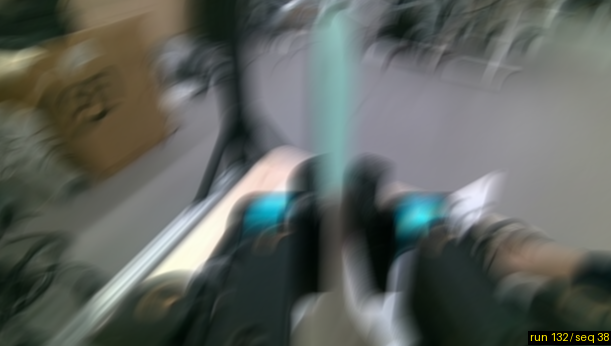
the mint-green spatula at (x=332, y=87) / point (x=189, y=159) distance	1.7 m
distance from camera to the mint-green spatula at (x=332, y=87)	0.1 m
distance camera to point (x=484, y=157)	1.8 m
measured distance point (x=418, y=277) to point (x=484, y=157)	2.0 m
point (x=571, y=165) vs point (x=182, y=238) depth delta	0.5 m
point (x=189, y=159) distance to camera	1.7 m
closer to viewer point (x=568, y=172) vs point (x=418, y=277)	point (x=418, y=277)
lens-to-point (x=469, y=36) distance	3.4 m
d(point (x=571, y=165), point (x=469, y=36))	2.2 m
